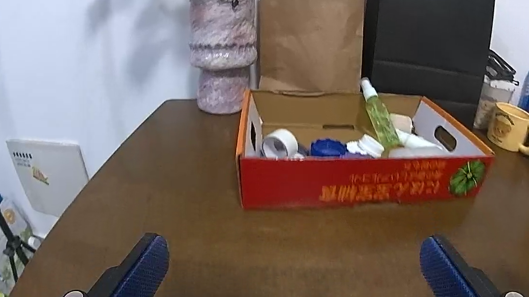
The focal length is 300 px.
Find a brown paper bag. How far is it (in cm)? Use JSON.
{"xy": [310, 21], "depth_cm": 52.6}
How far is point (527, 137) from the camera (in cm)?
48.5
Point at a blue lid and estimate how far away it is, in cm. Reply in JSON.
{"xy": [326, 148], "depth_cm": 42.1}
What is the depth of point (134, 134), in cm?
47.4
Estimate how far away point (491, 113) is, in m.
0.555
